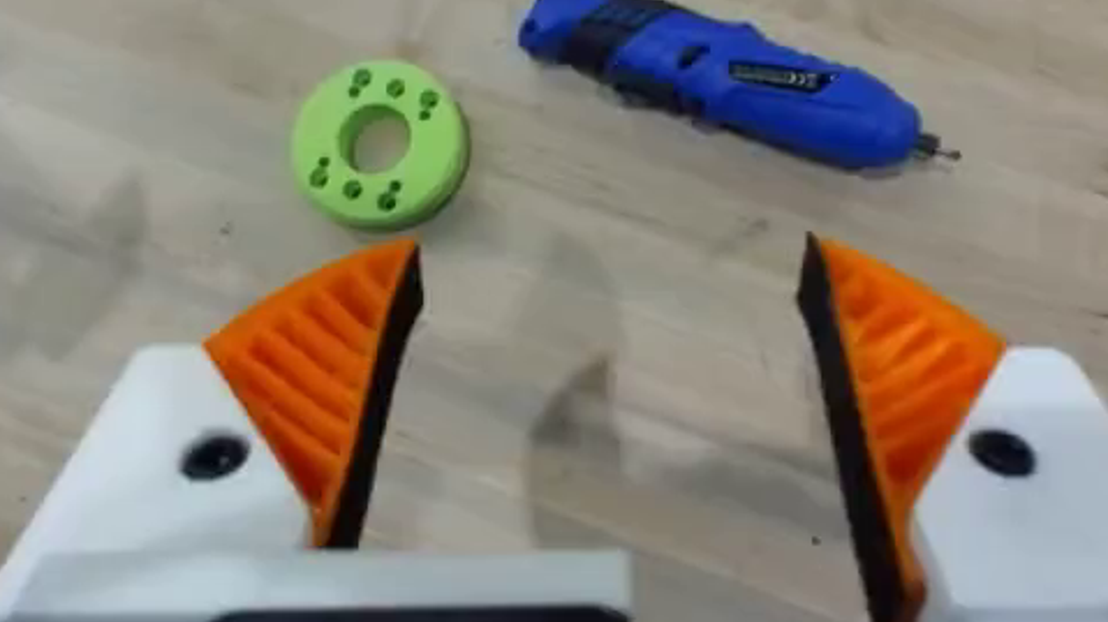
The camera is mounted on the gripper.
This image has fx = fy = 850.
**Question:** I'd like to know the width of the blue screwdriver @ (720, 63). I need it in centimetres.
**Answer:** Just about 4.9 cm.

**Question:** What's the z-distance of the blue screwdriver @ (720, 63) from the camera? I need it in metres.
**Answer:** Around 0.411 m.

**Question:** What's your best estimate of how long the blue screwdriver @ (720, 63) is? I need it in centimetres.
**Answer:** I'd put the blue screwdriver @ (720, 63) at 21.8 cm.

